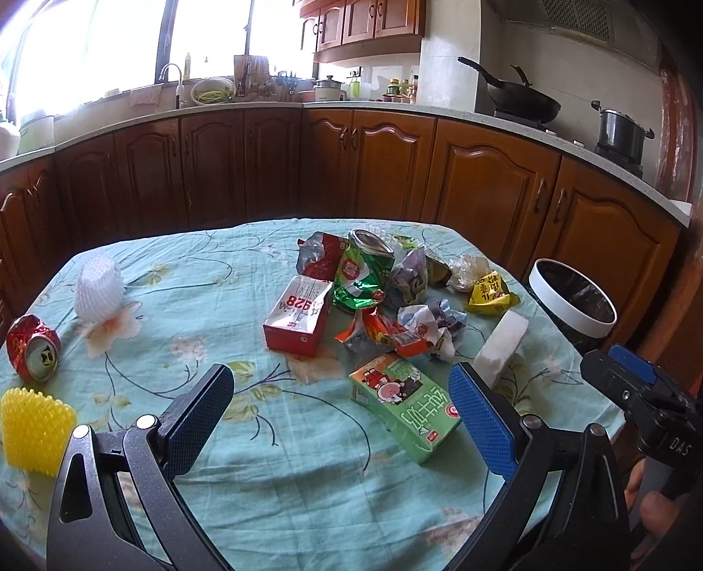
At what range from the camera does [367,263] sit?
0.890 ft

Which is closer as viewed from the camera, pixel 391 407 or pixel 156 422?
pixel 156 422

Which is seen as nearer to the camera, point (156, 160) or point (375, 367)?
point (375, 367)

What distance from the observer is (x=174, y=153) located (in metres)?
1.052

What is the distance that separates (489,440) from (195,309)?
0.300m

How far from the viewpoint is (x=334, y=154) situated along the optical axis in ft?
4.130

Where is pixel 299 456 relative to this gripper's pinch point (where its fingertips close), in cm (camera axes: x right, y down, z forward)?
(-2.7, 8.2, 3.1)

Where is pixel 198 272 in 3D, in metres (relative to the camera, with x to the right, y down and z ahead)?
(-0.193, -0.022, 0.340)

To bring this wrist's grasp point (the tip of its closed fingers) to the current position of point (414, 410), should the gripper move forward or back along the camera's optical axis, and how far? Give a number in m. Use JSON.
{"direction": "forward", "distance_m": 0.040}

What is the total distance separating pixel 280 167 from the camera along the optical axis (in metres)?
1.464

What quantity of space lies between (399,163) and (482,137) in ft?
1.234

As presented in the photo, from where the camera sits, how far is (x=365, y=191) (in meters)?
1.189

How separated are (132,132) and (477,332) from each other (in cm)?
149.7

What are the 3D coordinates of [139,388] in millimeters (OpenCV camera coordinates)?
(-178, 90, 183)

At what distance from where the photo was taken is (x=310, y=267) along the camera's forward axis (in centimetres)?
31.6

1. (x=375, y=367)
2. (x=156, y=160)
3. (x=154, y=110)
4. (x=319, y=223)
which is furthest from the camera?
(x=154, y=110)

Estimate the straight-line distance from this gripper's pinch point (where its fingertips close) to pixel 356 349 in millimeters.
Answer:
100

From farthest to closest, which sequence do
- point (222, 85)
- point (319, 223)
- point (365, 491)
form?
point (222, 85), point (319, 223), point (365, 491)

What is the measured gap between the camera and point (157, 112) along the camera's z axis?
3.810 ft

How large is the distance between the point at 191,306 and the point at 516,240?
2.853 ft

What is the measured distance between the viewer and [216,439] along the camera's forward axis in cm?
16.3

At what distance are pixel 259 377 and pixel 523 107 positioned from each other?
1115 mm

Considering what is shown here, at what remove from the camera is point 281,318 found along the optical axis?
242 mm

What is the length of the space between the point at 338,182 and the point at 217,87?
1.098 metres

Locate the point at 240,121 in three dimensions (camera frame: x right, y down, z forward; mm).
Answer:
(-518, -884, 1168)

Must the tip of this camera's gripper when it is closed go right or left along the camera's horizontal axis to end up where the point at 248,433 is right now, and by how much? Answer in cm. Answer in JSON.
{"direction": "left", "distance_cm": 6.6}

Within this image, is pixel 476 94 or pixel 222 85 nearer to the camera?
pixel 476 94
